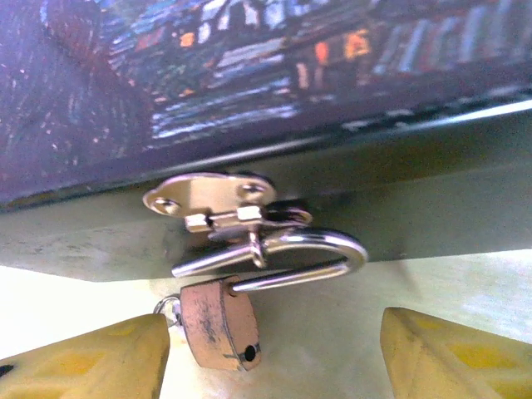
Planning a pinch grasp: is the small brass padlock at x=219, y=320 narrower than the 1 centimetre finger gap? Nope.
How far is it from the small brass padlock at x=219, y=320 over to the thin silver bar at x=338, y=243? Around 4.7 centimetres.
What distance separates the small brass padlock at x=219, y=320 from the camera? Around 9.7 centimetres.
